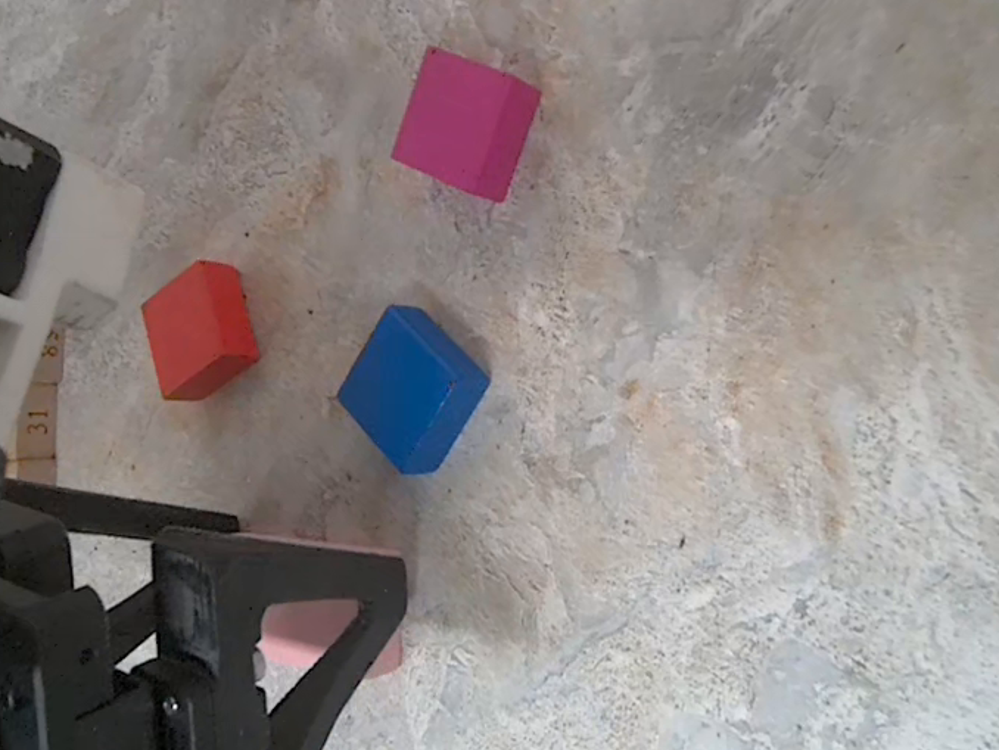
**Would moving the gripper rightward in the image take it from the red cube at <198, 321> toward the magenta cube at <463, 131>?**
yes

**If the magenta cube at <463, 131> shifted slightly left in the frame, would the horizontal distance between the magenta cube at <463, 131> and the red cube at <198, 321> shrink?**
yes

